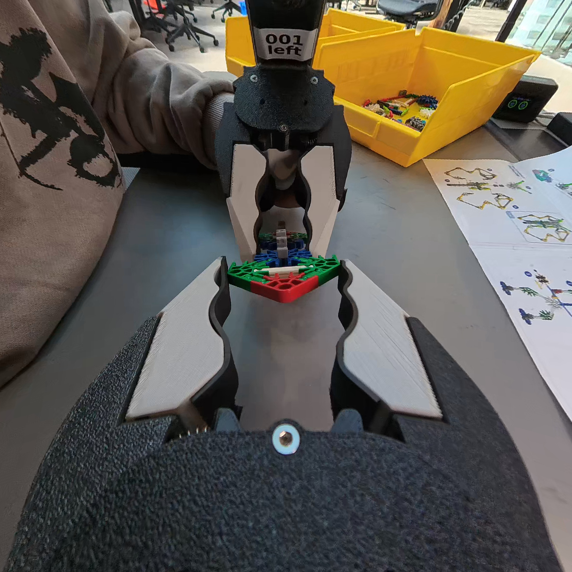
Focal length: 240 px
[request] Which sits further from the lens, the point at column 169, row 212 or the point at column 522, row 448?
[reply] My answer is the point at column 169, row 212.
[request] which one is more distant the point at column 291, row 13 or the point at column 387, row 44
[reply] That would be the point at column 387, row 44.
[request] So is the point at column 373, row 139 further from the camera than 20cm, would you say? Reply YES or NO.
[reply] YES.
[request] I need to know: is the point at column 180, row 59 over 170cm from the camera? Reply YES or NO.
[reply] YES.
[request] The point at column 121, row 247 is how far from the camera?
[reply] Around 25.1cm.
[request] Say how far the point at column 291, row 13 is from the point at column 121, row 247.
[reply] Approximately 23.9cm.
